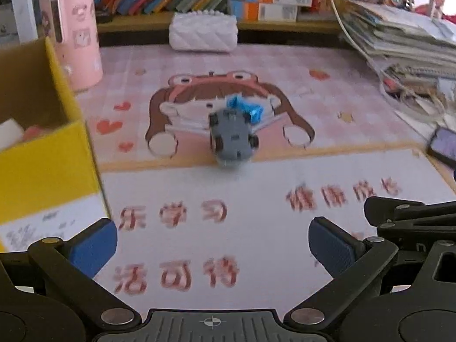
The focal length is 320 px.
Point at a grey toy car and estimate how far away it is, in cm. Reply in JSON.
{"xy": [233, 140], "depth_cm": 31.4}
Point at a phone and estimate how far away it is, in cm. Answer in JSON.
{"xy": [452, 148], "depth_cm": 36.1}
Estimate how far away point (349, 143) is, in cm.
38.2
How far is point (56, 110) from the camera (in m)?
0.382
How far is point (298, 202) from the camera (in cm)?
30.3
